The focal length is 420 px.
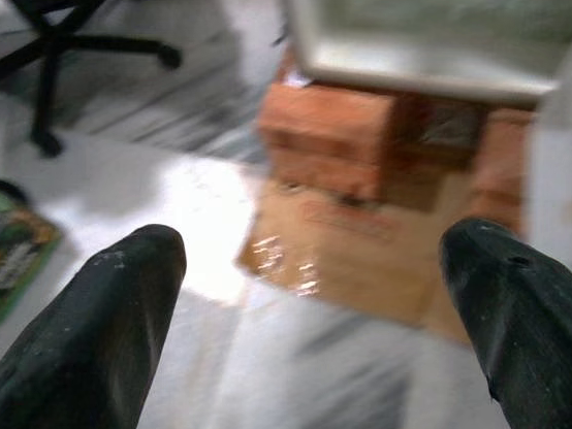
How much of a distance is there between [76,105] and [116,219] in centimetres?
35.6

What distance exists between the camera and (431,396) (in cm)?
64.9

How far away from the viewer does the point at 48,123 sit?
0.958 m

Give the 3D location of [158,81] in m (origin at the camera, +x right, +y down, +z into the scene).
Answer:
(-0.308, -0.320, 1.021)

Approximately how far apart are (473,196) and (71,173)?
2.788ft

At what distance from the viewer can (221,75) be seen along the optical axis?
0.986m

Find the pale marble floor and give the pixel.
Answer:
(298, 389)

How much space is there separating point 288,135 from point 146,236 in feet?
2.017

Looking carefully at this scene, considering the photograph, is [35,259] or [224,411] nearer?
[224,411]

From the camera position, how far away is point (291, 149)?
729mm

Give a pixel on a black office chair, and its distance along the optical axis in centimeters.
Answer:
(51, 38), 100.6 centimeters

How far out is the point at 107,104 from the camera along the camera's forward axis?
1.028 metres

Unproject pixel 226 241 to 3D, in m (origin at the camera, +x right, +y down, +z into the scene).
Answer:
(-0.118, 0.055, 0.831)

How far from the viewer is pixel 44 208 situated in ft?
3.106

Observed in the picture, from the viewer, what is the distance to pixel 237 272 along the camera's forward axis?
2.631ft

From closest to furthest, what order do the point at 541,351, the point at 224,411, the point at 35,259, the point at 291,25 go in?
the point at 541,351
the point at 291,25
the point at 224,411
the point at 35,259

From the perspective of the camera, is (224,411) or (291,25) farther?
(224,411)

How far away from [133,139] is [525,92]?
78.4cm

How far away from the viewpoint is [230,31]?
1.037 m
